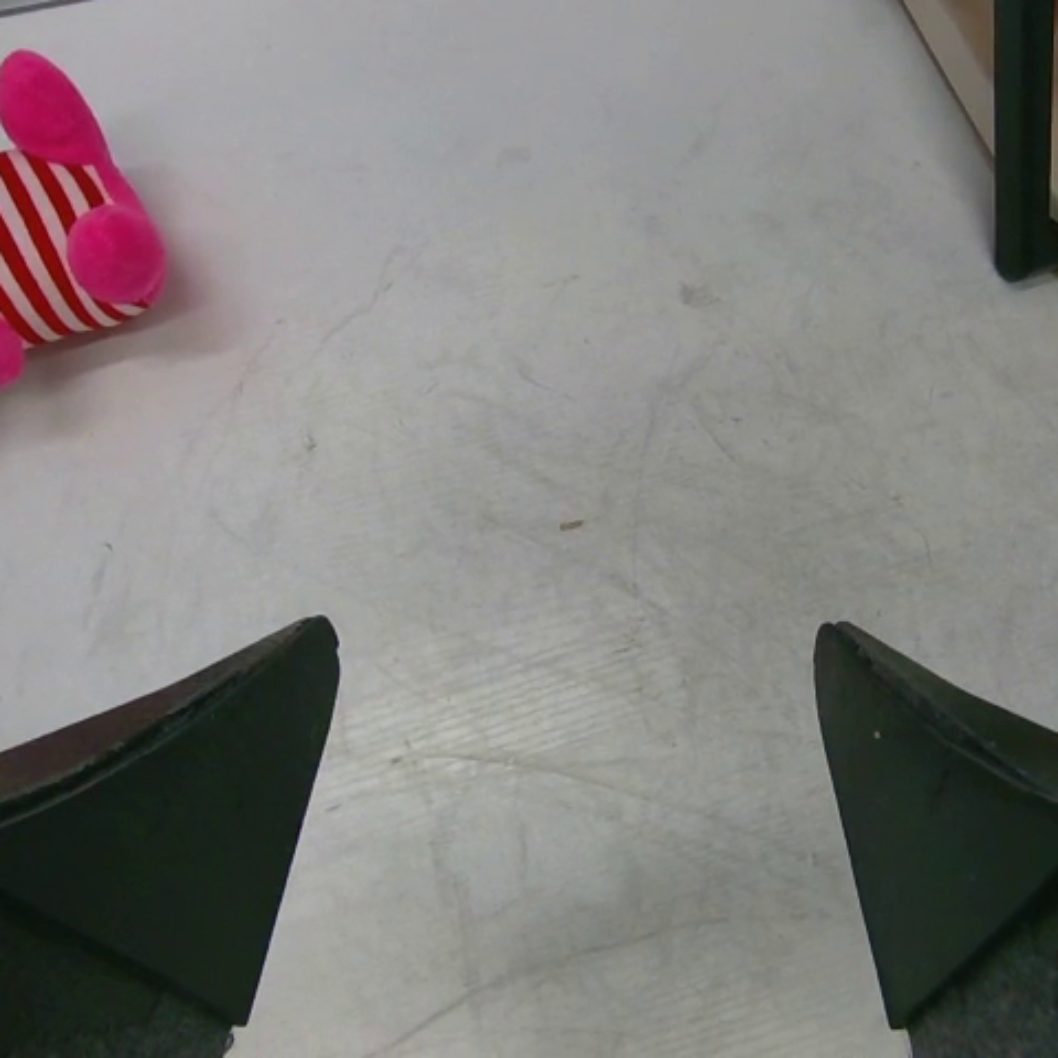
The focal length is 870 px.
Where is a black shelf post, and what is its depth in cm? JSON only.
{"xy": [1032, 243], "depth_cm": 40.3}
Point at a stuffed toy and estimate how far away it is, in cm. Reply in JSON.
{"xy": [36, 241], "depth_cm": 34.5}
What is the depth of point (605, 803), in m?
0.349
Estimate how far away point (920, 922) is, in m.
0.100
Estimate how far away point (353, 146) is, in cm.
43.5
